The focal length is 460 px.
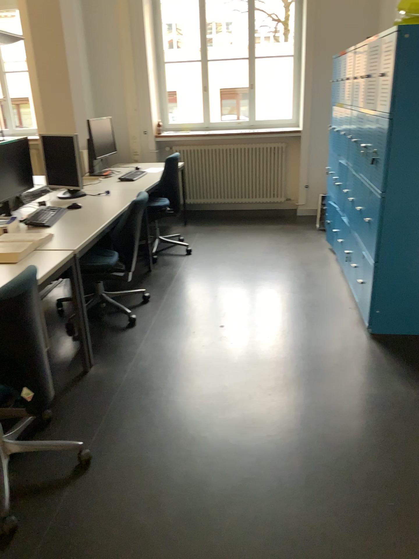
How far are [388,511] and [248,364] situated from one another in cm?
112

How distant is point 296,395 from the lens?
2.40 metres

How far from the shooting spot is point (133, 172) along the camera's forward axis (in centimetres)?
458

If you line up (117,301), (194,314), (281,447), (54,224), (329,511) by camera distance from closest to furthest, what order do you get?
(329,511), (281,447), (54,224), (194,314), (117,301)

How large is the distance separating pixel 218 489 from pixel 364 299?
5.23 ft

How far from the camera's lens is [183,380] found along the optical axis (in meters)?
2.56

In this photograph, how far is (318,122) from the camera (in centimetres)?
491

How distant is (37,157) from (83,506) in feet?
8.97

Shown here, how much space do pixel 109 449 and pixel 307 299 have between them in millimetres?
1933

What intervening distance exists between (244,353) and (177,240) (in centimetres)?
223

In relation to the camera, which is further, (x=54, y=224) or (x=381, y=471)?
(x=54, y=224)

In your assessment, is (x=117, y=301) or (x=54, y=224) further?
(x=117, y=301)

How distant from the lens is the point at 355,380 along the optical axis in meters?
2.50

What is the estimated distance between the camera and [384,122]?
238 cm

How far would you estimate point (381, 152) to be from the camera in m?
2.38

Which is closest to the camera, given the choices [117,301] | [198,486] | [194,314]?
[198,486]

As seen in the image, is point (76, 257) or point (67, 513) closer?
point (67, 513)

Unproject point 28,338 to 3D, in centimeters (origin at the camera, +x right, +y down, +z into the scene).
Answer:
(-65, 24, 169)

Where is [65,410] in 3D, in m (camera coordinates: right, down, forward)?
(-0.72, 0.69, 2.33)

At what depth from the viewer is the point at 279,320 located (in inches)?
125

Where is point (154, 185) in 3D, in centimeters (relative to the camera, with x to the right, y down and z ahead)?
(-54, -88, 466)

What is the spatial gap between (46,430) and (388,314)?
6.51 ft

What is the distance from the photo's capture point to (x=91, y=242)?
2779 mm
